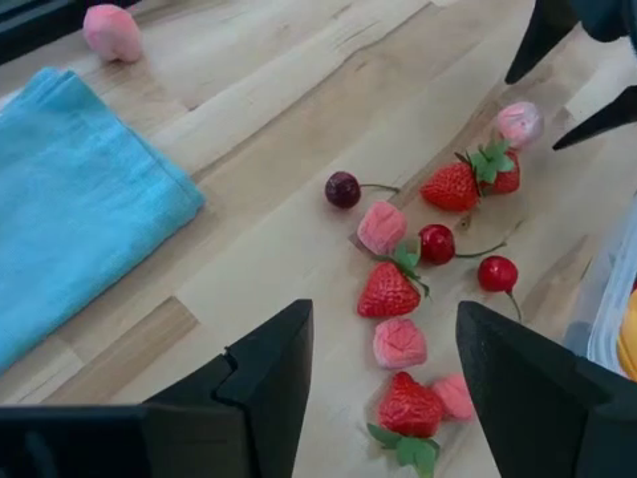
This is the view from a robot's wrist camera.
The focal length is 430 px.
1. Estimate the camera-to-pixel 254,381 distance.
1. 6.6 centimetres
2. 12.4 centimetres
1. 6.6 centimetres
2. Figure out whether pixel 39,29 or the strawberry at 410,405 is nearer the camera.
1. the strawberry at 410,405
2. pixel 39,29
1. the strawberry at 410,405
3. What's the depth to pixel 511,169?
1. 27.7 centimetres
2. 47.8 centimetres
1. 27.7 centimetres
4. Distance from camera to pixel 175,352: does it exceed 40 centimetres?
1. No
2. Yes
1. No
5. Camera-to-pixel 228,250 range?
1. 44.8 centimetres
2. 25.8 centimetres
2. 25.8 centimetres
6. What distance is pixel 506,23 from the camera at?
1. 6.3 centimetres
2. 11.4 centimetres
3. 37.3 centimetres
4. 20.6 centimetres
3. 37.3 centimetres
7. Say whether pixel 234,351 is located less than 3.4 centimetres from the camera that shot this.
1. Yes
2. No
2. No
